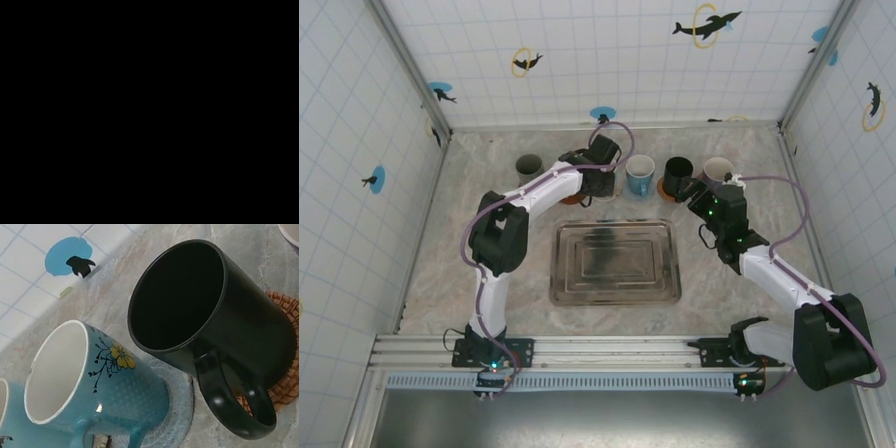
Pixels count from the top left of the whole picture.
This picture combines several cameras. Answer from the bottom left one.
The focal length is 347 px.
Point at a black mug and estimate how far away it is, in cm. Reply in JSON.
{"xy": [212, 319], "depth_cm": 18.7}
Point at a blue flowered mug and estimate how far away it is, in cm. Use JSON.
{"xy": [93, 381], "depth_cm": 23.9}
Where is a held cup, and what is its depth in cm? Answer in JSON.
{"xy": [23, 445], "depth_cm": 29.1}
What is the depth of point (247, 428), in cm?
19.0
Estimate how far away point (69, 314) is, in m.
0.53
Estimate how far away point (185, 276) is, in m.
0.25
